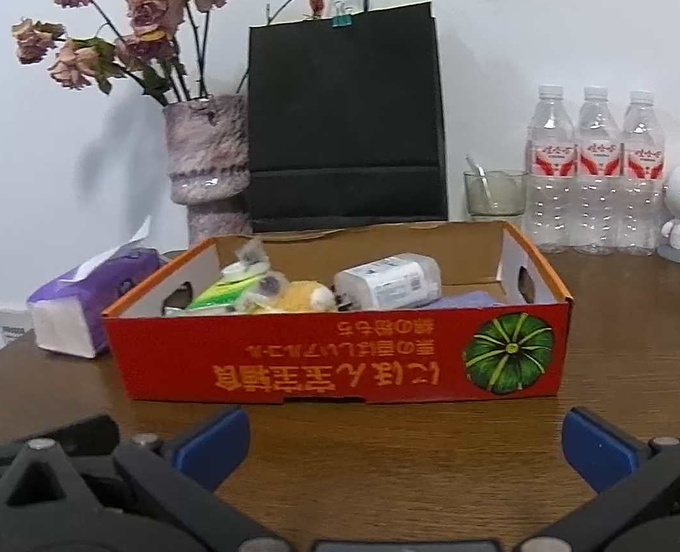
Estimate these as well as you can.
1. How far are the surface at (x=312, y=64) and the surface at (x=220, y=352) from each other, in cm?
40.6 centimeters.
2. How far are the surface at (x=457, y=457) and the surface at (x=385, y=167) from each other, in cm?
39.2 centimeters.
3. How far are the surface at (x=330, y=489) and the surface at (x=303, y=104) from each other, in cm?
47.4 centimeters.
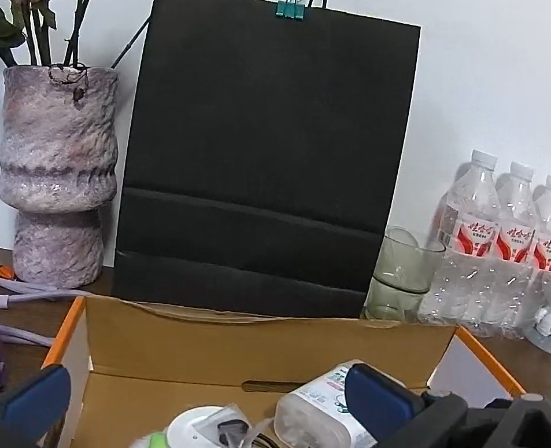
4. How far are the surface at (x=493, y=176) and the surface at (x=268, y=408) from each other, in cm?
41.0 centimeters.
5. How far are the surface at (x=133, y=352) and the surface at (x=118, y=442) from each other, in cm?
7.7 centimeters.
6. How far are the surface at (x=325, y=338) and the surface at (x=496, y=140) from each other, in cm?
36.3 centimeters.
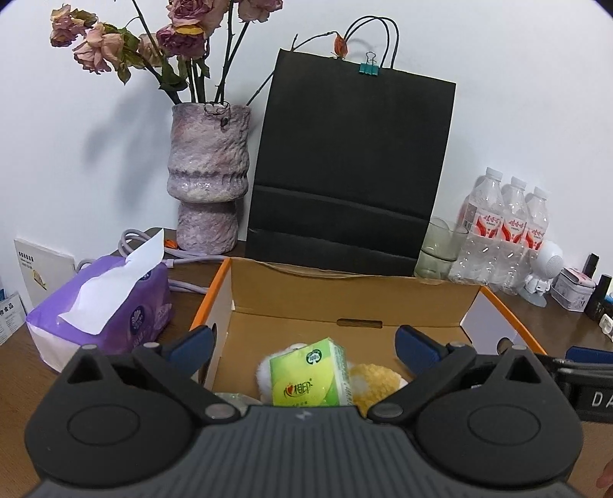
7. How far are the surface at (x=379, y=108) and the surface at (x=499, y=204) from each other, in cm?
27.8 centimeters.
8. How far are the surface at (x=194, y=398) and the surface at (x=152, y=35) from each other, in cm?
46.7 centimeters.
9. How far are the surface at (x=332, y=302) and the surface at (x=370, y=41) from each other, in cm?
42.4 centimeters.
